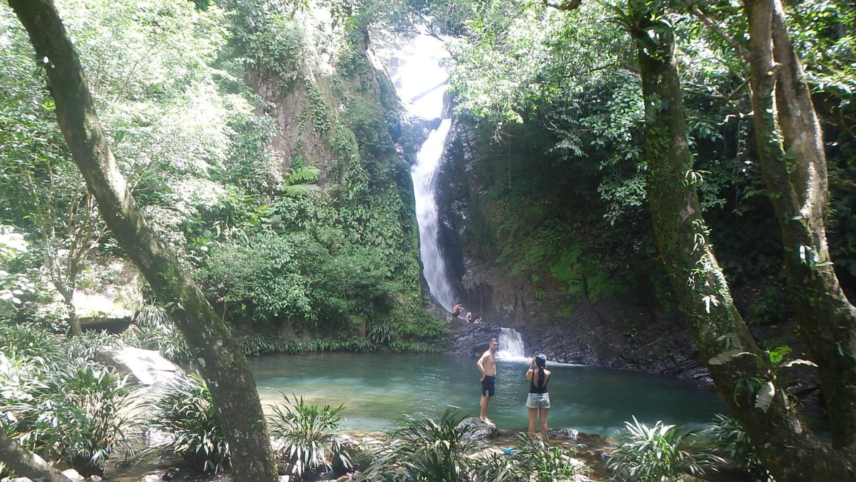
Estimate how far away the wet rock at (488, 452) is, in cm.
561.3
